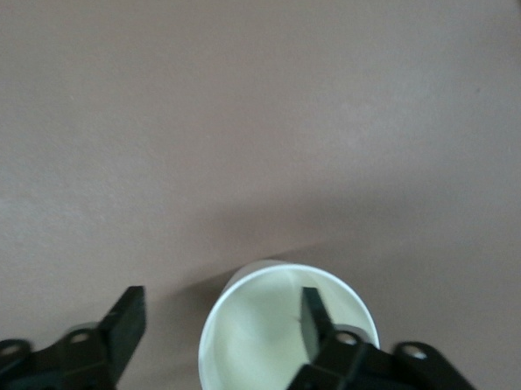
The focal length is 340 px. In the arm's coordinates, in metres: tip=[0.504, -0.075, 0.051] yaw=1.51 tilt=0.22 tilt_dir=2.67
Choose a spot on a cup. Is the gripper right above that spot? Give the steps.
Cup: at (251, 350)
Where the gripper would land: (222, 310)
Error right in the picture ≈ 0.018 m
Error up in the picture ≈ -0.033 m
Picture right, in the arm's axes = (cos(yaw), sin(yaw)) = (cos(1.51), sin(1.51)) = (0.061, 0.998)
Picture up, in the arm's axes = (-sin(yaw), cos(yaw)) = (-0.998, 0.061)
Move = error right × picture right + error up × picture up = 0.018 × (0.061, 0.998) + (-0.033) × (-0.998, 0.061) = (0.034, 0.016) m
Target = tip + move = (0.504, -0.075) + (0.034, 0.016) = (0.538, -0.059) m
Length of the move = √(0.034² + 0.016²) = 0.038 m
Lined up (within 0.02 m)? 0.038 ≥ 0.02, so no
